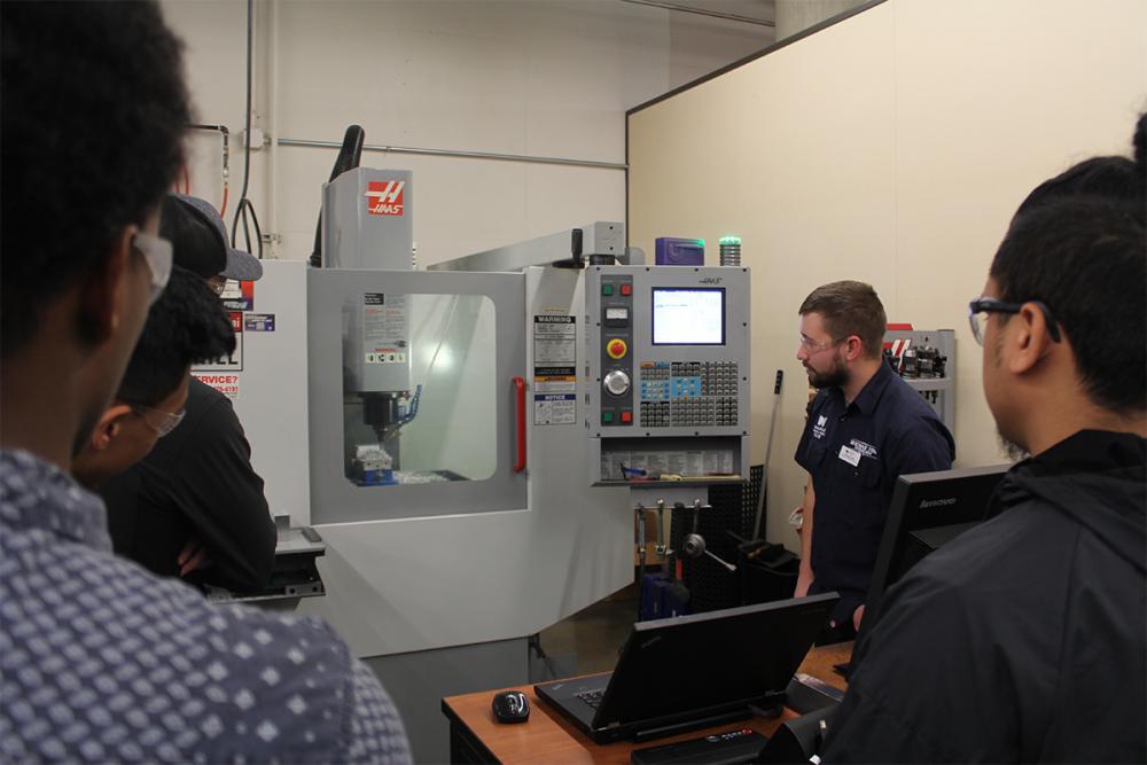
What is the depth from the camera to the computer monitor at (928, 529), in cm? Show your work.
Edge pixels: (864, 606), (1007, 467)
Actual span parallel to the image plane ~ 28.7 cm
Span in pixels = sqrt((1007 - 864)**2 + (606 - 467)**2) = 199 px
Focal length ~ 870 px
Distance = focal length * actual span / span in pixels = 870 * 28.7 / 199 = 125.5 cm
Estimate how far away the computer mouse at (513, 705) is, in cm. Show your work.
Edge pixels: (491, 707), (530, 707)
Actual span parallel to the image plane ~ 7.3 cm
Span in pixels = 530 - 491 = 39 px
Distance = focal length * actual span / span in pixels = 870 * 7.3 / 39 = 162.8 cm
